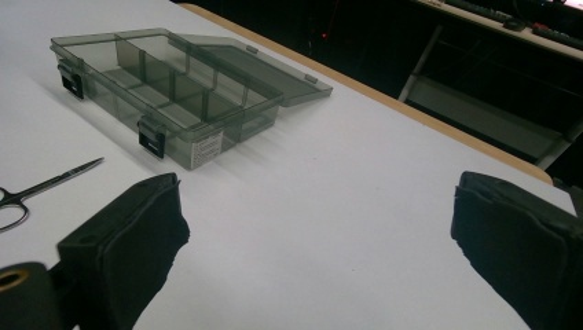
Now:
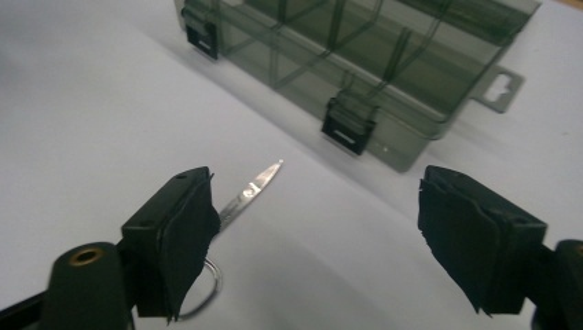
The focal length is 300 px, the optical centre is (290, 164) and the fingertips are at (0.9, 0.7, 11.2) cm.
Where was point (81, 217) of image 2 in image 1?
out of view
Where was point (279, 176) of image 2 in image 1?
[101, 166]
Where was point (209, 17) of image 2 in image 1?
[76, 70]
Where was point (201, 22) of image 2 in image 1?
[69, 73]
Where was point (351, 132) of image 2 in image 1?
[154, 142]
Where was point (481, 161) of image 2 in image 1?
[250, 168]
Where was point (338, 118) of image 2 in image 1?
[145, 133]
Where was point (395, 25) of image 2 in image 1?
[228, 89]
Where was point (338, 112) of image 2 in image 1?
[143, 128]
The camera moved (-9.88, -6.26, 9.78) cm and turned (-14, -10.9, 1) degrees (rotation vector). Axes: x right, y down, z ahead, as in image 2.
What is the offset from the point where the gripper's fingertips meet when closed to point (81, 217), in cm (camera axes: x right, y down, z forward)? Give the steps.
In image 1: out of view, so can't triangulate
Depth by eye: about 13.3 cm
Right of the camera = (x - centre x) * depth / focal length = (81 - 290) * 13.3 / 300 = -9.3 cm
Down from the camera = (y - centre y) * depth / focal length = (217 - 164) * 13.3 / 300 = 2.3 cm
From the fingertips = (right, down, depth) - fingertips = (-9.3, 2.3, 13.3) - (0.9, 0.7, 11.2) = (-10.2, 1.6, 2.1) cm
Between the fingers? no
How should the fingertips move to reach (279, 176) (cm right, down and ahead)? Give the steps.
In image 1: (101, 166)
Lens distortion: small
Without the rotation = (101, 166) rotated by (14, 10.9, -1) degrees = (169, 97)
Shift in x = 169 - 279 = -110 px
Pixels from centre = 169 - 290 = -121 px
Depth = (focal length * move right - pixels from centre * move ahead) / shift = (300 * (-9.88) - (-121) * 9.78) / (-110) = (-2964 - (-1183.38)) / (-110) = -1780.62 / (-110) = 16.2 cm
Right of the camera = (x - centre x) * depth / focal length = (279 - 290) * 16.2 / 300 = -0.6 cm
Down from the camera = (y - centre y) * depth / focal length = (176 - 164) * 16.2 / 300 = 0.6 cm
From the fingertips = (right, down, depth) - fingertips = (-0.6, 0.6, 16.2) - (0.9, 0.7, 11.2) = (-1.5, -0.1, 5.0) cm
Between the fingers? no
